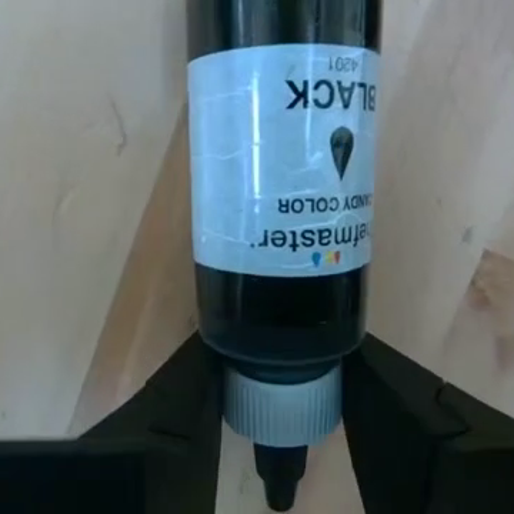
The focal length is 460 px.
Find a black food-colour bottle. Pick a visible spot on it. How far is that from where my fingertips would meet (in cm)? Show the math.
Where the fingertips would meet: pixel (284, 342), depth ≈ 11.0 cm
Black food-colour bottle: pixel (283, 52), depth ≈ 7.0 cm
Ahead = object depth - fingertip depth = 7.0 - 11.0 = -4.0 cm
Right of the fingertips ≈ -0.4 cm
Down from the fingertips ≈ -5.1 cm
Straight-line distance = sqrt(ahead^2 + right^2 + down^2) = sqrt((-4.0)^2 + (-0.4)^2 + (-5.1)^2) = 6.5 cm
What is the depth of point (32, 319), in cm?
10.0
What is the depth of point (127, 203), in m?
0.100
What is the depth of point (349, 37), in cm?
7.1
